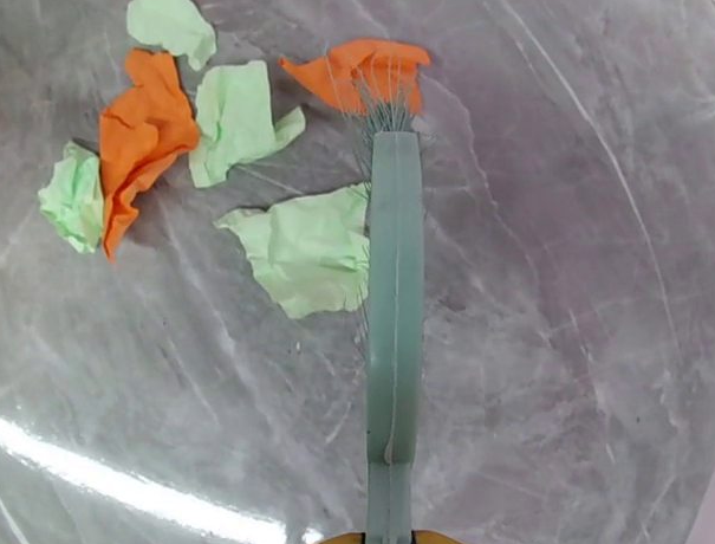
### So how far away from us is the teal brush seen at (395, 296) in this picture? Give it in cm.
About 8 cm

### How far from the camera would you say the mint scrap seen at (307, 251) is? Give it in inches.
About 11 in

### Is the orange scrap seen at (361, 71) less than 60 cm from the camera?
Yep

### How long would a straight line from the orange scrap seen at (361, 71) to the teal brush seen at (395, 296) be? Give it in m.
About 0.23 m

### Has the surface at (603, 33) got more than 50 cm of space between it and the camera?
Nope

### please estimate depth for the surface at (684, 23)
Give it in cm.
About 36 cm

